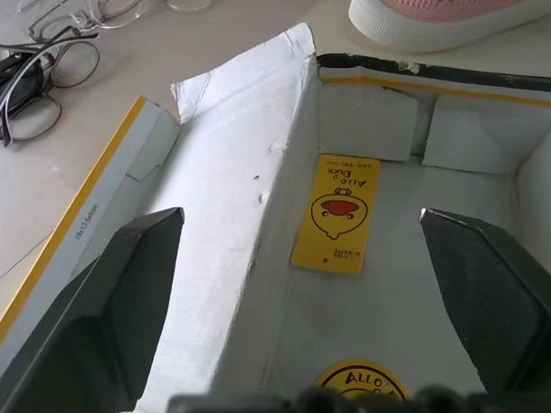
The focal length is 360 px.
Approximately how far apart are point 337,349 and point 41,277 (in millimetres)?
153

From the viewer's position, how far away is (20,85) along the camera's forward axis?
0.302 meters

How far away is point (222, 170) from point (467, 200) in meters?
0.136

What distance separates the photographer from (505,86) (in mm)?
172

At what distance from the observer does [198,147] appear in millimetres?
218

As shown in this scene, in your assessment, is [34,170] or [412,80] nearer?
[412,80]

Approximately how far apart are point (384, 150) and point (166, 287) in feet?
0.555

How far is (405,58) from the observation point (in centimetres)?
27.8

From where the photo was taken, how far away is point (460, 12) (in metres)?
0.255

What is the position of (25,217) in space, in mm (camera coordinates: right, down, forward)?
(-172, 8, 241)

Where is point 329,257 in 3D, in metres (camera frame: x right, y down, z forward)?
(0.029, 0.027, 0.192)

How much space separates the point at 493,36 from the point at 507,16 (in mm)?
15

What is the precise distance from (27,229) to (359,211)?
21.7cm

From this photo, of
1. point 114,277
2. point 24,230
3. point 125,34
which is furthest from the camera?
point 125,34

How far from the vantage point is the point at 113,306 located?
0.061 m

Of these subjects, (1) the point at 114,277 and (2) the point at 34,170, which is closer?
(1) the point at 114,277

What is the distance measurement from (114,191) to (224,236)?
9.6cm

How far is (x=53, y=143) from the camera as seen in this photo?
0.279m

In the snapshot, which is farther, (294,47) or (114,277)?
(294,47)

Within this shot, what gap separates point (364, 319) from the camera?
0.170 meters

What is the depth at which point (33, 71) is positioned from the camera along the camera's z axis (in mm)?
307

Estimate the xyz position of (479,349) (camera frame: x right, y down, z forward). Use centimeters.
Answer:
(4.3, 3.0, 7.4)

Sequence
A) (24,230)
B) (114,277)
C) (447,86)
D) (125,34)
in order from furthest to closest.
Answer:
1. (125,34)
2. (24,230)
3. (447,86)
4. (114,277)
